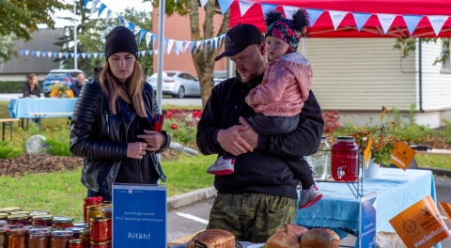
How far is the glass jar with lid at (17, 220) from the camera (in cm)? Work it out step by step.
Endpoints: (7, 218), (28, 219)
Actual size ≈ 10.2 cm
Size in the image = √((28 − 7)² + (219 − 218)²) = 21 px
Focal length ≈ 610 px
Distance from the camera = focal length × actual size / size in the image = 610 × 10.2 / 21 = 296.3 cm
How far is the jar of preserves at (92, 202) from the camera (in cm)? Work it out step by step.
Endpoints: (102, 197), (83, 220)
Actual size ≈ 14.5 cm
Size in the image = √((102 − 83)² + (220 − 197)²) = 30 px
Distance from the camera = focal length × actual size / size in the image = 610 × 14.5 / 30 = 294.8 cm
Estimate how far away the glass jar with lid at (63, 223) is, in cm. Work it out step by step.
Endpoints: (52, 223), (73, 223)
Actual size ≈ 9.5 cm
Size in the image = 73 − 52 = 21 px
Distance from the camera = focal length × actual size / size in the image = 610 × 9.5 / 21 = 276.0 cm
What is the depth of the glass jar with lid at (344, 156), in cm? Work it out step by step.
Endpoints: (345, 136), (344, 182)
Actual size ≈ 32.4 cm
Size in the image = √((345 − 344)² + (182 − 136)²) = 46 px
Distance from the camera = focal length × actual size / size in the image = 610 × 32.4 / 46 = 429.7 cm
